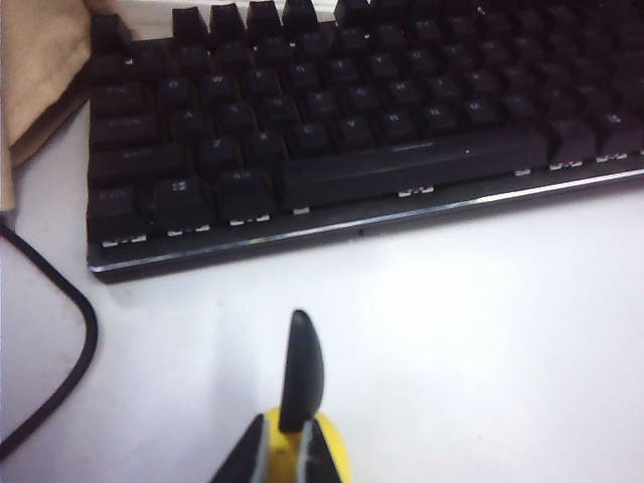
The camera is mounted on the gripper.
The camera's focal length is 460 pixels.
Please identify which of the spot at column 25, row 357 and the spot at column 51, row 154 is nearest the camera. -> spot at column 25, row 357
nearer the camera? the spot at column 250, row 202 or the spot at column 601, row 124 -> spot at column 250, row 202
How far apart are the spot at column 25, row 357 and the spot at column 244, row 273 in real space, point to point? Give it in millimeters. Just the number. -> 82
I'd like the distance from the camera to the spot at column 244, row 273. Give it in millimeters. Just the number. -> 189
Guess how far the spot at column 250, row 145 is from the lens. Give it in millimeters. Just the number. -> 183
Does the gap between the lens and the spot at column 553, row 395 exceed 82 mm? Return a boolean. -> true
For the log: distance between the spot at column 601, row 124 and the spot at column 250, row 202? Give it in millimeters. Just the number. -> 157
